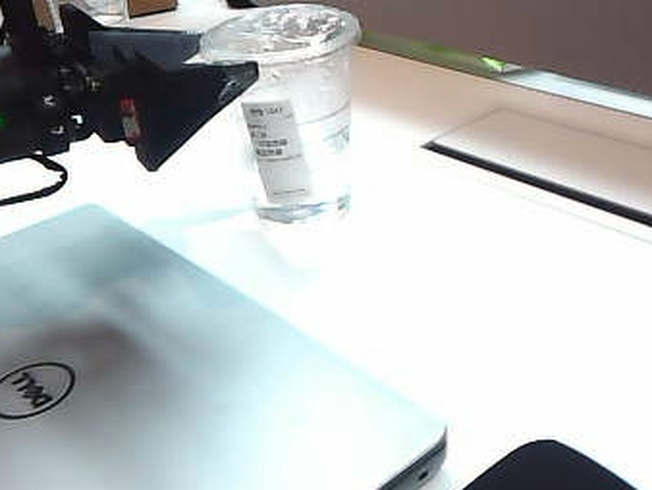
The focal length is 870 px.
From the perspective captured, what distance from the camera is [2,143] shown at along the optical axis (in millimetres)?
444

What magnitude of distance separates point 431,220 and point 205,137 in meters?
0.24

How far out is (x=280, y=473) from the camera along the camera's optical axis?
13.67 inches

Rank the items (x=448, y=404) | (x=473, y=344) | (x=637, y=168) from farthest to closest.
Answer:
(x=637, y=168)
(x=473, y=344)
(x=448, y=404)

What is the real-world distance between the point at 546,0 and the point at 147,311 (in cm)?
40.7

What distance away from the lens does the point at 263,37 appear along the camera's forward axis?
0.52 metres

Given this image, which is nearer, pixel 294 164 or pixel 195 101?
pixel 195 101

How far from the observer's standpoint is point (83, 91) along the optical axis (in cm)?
43.4

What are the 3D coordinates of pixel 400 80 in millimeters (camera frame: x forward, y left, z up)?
(784, -67, 148)

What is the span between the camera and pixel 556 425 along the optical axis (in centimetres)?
38.3

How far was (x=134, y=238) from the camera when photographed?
1.753 feet

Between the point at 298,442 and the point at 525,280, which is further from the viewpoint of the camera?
the point at 525,280

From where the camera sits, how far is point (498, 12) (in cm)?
72.0

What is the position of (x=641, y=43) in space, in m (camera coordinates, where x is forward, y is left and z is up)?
(0.627, -0.225, 0.144)

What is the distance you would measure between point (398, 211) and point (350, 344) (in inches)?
5.65

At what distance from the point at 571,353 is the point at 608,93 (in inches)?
13.68

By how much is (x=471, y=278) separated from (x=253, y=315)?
12.8 centimetres

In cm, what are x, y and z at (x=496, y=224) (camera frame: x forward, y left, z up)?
(54.0, -10.5, 1.3)

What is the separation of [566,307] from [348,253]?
0.445ft

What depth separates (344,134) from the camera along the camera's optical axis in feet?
1.79

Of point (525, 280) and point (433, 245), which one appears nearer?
point (525, 280)

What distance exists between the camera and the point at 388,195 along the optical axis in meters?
0.59

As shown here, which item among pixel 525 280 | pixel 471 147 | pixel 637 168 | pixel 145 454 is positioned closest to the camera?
pixel 145 454
